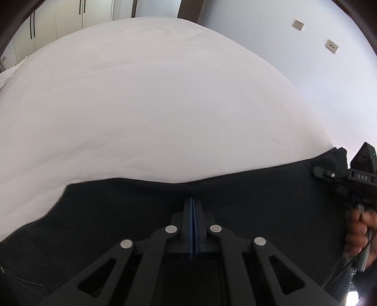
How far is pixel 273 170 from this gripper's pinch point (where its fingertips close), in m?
0.093

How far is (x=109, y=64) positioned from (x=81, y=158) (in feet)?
0.591

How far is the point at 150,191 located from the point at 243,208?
0.077 meters

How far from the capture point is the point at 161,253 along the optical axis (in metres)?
0.054

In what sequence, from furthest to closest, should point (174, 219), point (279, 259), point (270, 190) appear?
point (270, 190) → point (174, 219) → point (279, 259)

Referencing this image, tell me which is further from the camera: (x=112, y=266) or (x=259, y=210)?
(x=259, y=210)

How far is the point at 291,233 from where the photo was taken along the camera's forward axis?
103 mm

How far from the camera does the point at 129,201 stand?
9.9 centimetres

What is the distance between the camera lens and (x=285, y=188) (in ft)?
0.408

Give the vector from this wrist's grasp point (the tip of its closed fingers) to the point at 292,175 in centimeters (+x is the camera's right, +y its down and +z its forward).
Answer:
(12.0, -1.9, 0.2)

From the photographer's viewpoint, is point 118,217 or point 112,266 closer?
point 112,266

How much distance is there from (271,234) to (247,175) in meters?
0.061

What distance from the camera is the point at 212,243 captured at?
65 mm

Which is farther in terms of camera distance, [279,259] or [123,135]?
[123,135]

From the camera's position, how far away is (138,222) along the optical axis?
93 mm

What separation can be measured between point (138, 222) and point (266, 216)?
10.8cm

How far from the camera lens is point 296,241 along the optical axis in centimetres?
9.9

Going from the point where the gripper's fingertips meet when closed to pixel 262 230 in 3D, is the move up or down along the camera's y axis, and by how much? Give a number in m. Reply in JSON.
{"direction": "down", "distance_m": 0.025}

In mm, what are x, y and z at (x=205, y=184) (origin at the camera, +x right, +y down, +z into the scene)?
(14, 19, 115)

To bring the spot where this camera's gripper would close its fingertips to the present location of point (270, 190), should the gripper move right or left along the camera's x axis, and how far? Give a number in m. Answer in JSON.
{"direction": "right", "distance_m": 0.080}

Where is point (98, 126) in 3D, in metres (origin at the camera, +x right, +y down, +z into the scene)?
(-0.097, -0.038, 0.132)

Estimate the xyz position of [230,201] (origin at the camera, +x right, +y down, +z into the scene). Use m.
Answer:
(0.036, 0.033, 0.114)

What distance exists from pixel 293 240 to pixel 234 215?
77 millimetres

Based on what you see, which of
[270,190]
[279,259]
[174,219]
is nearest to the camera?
[279,259]

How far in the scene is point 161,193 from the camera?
0.106 m

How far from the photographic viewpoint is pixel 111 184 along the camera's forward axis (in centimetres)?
10.1

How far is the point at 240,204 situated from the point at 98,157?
0.444ft
